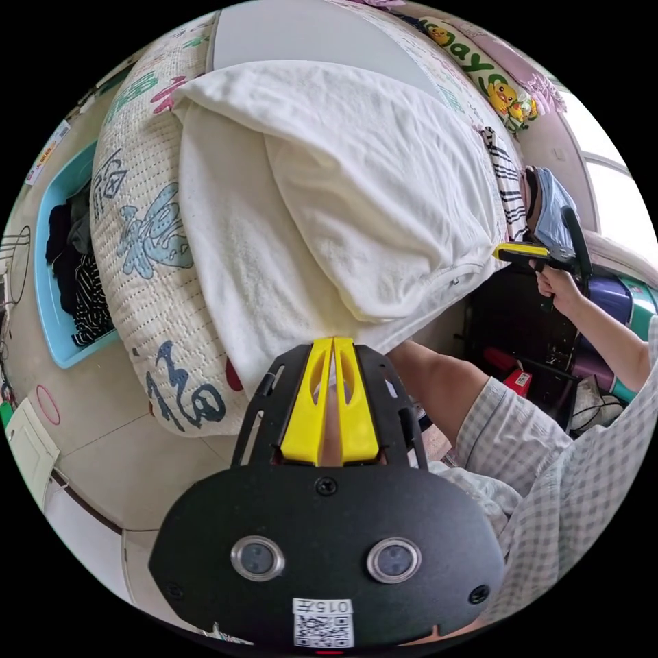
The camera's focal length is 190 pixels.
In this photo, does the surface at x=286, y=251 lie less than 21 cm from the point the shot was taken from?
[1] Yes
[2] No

[1] Yes

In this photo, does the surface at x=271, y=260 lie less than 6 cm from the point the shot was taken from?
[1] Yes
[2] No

[2] No

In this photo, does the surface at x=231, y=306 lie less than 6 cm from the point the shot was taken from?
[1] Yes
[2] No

[2] No

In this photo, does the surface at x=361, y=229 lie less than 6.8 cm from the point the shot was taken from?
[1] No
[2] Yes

[1] No

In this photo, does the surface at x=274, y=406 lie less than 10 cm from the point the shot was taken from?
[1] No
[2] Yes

[2] Yes

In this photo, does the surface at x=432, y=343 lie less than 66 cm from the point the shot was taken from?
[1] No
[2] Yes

[1] No

